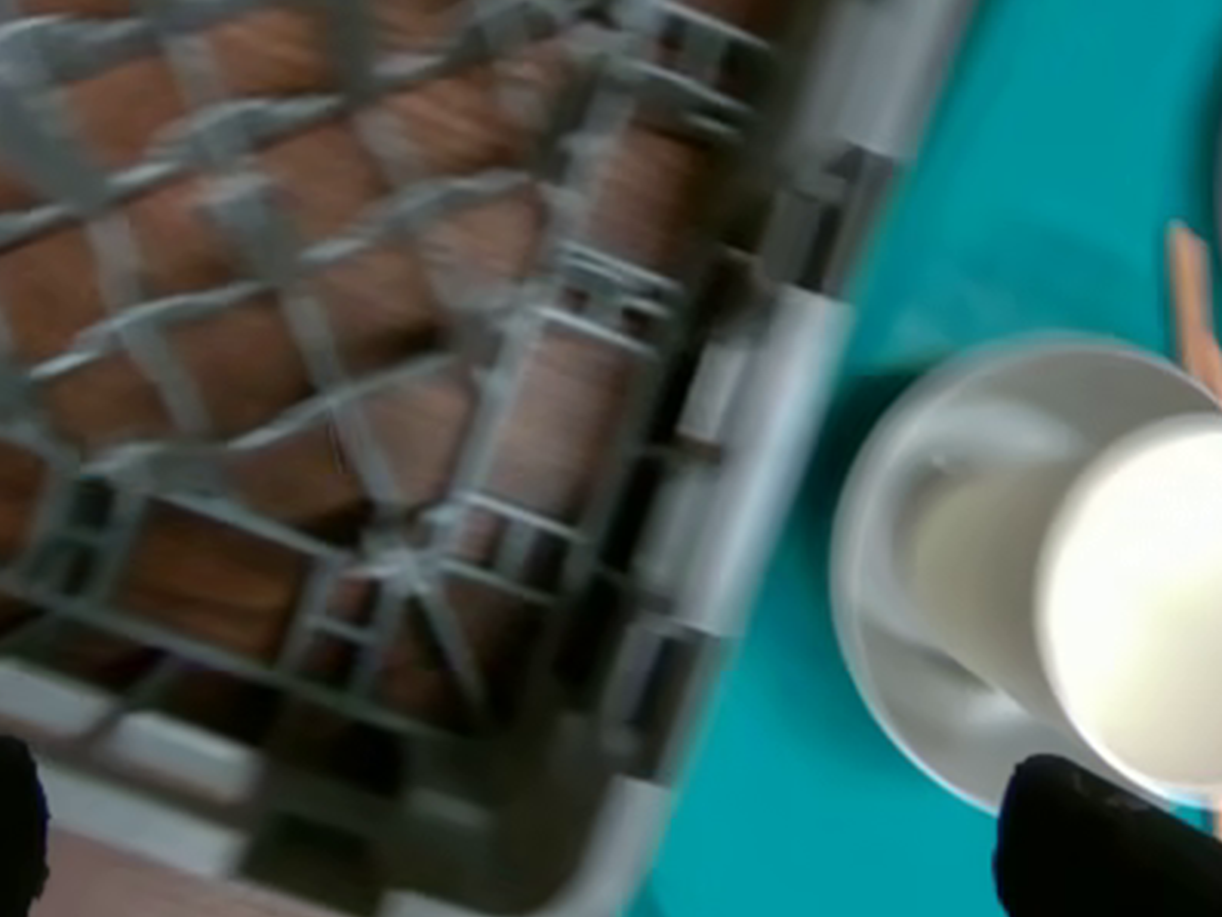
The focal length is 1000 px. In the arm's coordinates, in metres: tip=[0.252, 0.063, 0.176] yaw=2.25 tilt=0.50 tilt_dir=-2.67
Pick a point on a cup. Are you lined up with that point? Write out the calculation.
Cup: at (1220, 607)
Where the gripper would land: (450, 585)
Error right in the image ≈ 0.156 m
Error up in the image ≈ 0.004 m
Image right, in the arm's axes = (cos(yaw), sin(yaw)) = (cos(2.25), sin(2.25)) = (-0.628, 0.778)
Image up, in the arm's axes = (-sin(yaw), cos(yaw)) = (-0.778, -0.628)
Move = error right × image right + error up × image up = 0.156 × (-0.628, 0.778) + 0.004 × (-0.778, -0.628) = (-0.101, 0.119) m
Target = tip + move = (0.252, 0.063) + (-0.101, 0.119) = (0.151, 0.182) m
Length of the move = √((-0.101)² + 0.119²) = 0.156 m
Lined up (within 0.02 m)? 0.156 ≥ 0.02, so no
